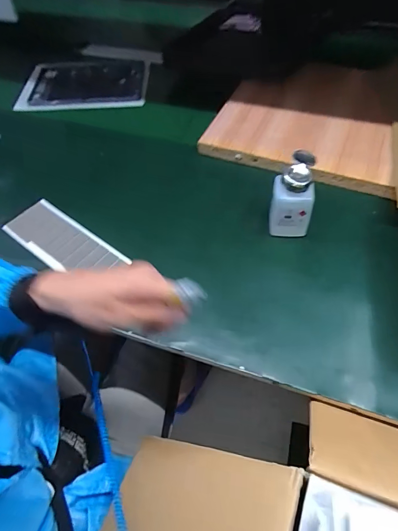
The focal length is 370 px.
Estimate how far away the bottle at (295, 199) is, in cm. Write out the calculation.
Edges: (300, 149), (287, 237)
Real size ~ 12.9 cm
Size in pixels = sqrt((300 - 287)**2 + (237 - 149)**2) = 89 px
Depth = focal length * real size / size in pixels = 370 * 12.9 / 89 = 53.6 cm
